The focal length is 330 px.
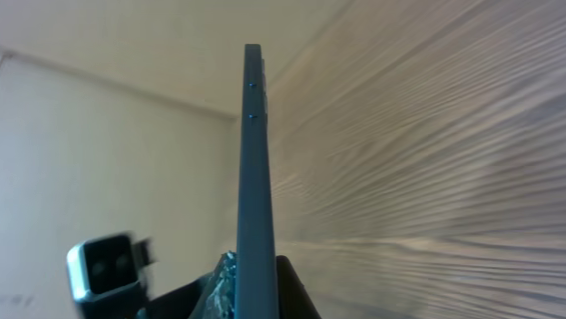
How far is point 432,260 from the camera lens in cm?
30.4

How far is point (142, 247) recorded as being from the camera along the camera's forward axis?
27.1 cm

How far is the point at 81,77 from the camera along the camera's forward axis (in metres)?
0.895

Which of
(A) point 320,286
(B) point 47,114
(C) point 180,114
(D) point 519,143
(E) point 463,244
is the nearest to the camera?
(D) point 519,143

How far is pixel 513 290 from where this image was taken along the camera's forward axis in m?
0.242

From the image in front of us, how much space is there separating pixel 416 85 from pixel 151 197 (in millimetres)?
804

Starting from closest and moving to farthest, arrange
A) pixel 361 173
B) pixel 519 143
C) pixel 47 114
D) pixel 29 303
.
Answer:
pixel 519 143, pixel 361 173, pixel 29 303, pixel 47 114

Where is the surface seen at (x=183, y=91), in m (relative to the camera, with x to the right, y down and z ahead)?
(-0.282, -0.191, 0.892)

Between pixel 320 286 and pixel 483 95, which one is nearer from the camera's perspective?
pixel 483 95

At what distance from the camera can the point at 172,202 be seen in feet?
3.136

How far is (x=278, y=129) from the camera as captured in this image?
676mm

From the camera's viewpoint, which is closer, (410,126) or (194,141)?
(410,126)

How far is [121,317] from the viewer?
24.4 cm

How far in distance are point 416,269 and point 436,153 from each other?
0.113 m

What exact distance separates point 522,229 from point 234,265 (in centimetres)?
25.5

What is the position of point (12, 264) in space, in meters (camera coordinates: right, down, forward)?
(-0.644, 0.250, 0.732)

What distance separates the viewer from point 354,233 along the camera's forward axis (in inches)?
15.98

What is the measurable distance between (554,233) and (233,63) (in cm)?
64.1

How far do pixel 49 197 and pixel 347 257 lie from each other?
788mm

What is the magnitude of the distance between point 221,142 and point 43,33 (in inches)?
21.87

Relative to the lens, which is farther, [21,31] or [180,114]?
[180,114]

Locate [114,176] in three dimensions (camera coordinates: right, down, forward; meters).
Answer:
(-0.480, 0.048, 0.892)

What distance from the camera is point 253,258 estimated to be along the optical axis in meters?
0.066
